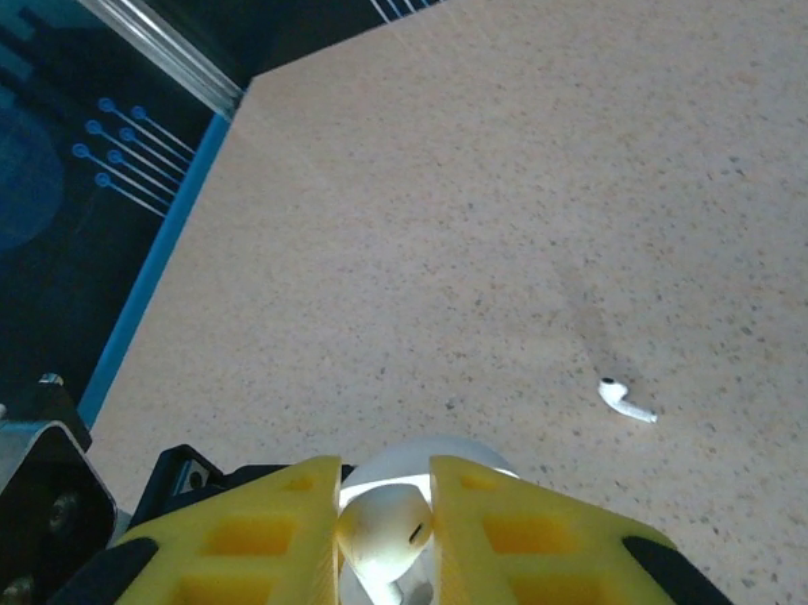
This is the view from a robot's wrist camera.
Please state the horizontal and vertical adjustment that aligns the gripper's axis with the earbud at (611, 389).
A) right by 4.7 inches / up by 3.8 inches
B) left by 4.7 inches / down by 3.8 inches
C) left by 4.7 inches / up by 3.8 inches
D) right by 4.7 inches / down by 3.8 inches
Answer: D
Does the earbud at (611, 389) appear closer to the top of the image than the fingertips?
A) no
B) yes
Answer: B
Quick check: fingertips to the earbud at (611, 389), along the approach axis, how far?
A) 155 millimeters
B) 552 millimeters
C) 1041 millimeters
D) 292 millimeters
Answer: A
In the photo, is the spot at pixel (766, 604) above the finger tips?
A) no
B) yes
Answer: A
